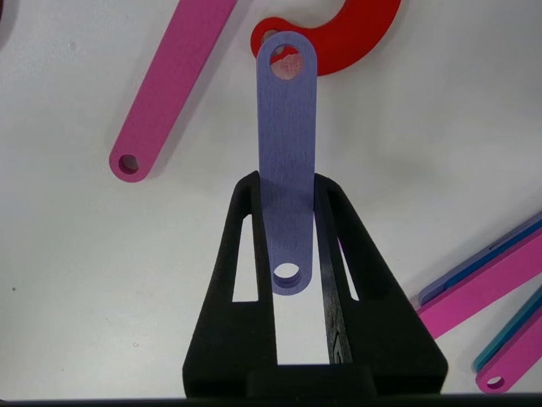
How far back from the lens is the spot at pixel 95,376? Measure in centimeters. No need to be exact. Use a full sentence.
The range from the camera to the spot at pixel 95,376 is 21 cm.
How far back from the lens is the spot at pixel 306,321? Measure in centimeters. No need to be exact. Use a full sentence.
The range from the camera to the spot at pixel 306,321 is 20 cm.
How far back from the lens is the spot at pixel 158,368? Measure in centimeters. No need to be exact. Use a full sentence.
The range from the camera to the spot at pixel 158,368 is 21 cm.
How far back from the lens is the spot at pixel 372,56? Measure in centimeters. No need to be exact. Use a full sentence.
The range from the camera to the spot at pixel 372,56 is 15 cm.
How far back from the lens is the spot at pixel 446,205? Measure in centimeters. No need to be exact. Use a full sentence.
The range from the camera to the spot at pixel 446,205 is 18 cm.
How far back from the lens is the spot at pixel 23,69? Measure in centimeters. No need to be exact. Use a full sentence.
The range from the camera to the spot at pixel 23,69 is 15 cm.
